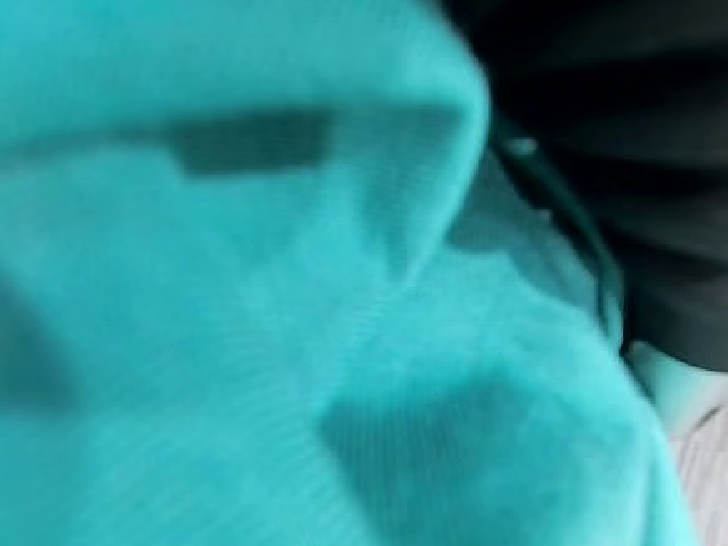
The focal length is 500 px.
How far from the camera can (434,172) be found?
0.063 m

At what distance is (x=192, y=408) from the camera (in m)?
0.053

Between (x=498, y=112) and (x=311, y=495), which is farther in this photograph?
(x=498, y=112)

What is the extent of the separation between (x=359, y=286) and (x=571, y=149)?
4.1 cm

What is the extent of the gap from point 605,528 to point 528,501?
11mm

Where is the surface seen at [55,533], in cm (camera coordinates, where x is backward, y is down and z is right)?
(-4.7, 2.4, -2.8)

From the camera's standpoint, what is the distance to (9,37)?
53 mm

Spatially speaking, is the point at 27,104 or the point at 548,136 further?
the point at 548,136

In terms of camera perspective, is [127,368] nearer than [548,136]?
Yes

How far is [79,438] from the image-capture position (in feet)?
0.164

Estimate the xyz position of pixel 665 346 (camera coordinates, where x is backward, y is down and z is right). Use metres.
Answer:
(-0.091, 0.014, 0.058)

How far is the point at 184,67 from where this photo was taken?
0.186 feet

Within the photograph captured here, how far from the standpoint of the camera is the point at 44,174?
0.181 ft

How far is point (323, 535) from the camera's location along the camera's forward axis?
0.174ft

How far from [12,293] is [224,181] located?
23mm

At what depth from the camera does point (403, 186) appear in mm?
63

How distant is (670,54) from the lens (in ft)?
0.205

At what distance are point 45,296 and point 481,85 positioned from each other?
0.053 meters

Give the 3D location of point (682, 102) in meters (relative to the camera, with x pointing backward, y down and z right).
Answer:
(-0.064, -0.022, 0.041)

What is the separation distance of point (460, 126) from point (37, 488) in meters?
0.058

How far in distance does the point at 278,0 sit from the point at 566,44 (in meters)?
0.037
